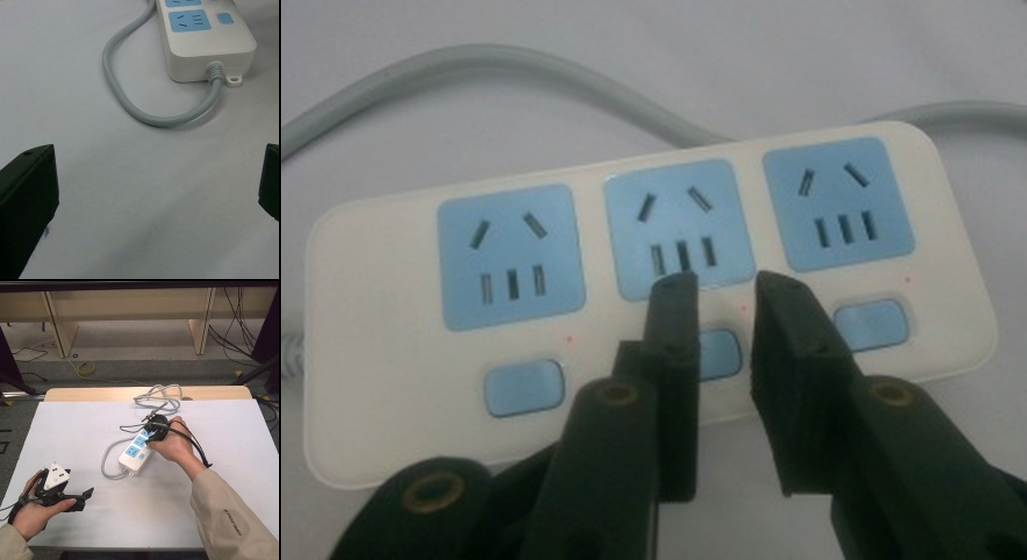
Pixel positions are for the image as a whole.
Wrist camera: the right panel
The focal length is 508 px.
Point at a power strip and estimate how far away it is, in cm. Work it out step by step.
Location: (398, 386)
Opposite edges: (304, 354), (968, 237)
Apparent span = sqrt((968 - 304)**2 + (354 - 237)**2) = 674 px
True span ~ 16.4 cm
Distance from the camera = focal length * true span / apparent span = 508 * 16.4 / 674 = 12.4 cm
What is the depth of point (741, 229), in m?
0.13
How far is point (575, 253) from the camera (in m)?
0.12
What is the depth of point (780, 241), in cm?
12.6
